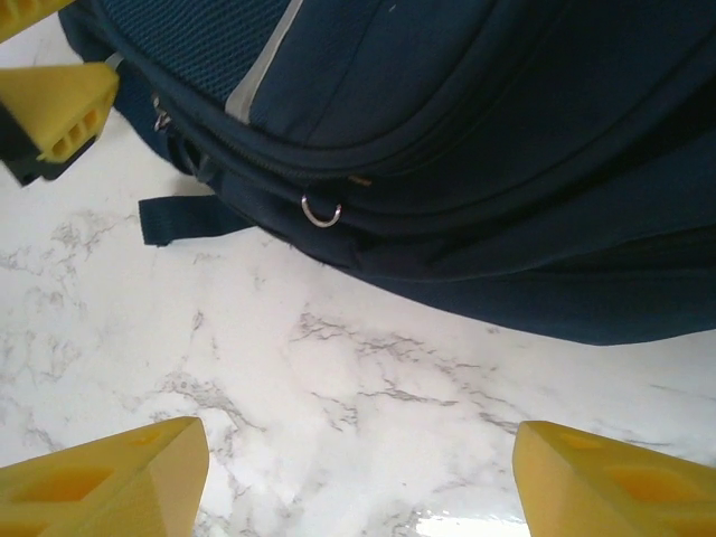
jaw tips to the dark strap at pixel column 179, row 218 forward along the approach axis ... 170 millimetres
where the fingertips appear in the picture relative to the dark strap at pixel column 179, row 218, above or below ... below
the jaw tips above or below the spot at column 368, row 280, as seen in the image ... below
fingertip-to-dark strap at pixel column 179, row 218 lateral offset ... left: 104 millimetres
